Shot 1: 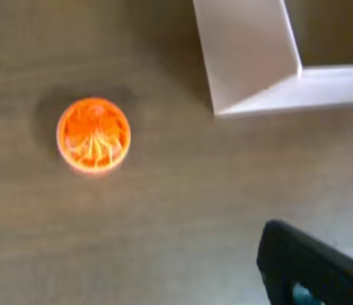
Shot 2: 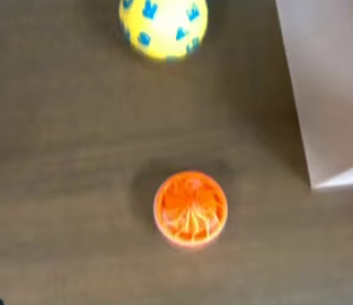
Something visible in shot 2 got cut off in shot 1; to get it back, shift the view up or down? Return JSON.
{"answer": "up"}
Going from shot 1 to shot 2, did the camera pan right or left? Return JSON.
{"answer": "left"}
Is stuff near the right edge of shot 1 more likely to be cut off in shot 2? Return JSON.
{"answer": "yes"}
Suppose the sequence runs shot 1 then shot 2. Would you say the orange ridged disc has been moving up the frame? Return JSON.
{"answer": "no"}
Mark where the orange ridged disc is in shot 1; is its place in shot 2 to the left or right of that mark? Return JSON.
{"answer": "right"}
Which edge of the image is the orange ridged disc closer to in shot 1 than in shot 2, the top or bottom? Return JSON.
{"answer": "top"}
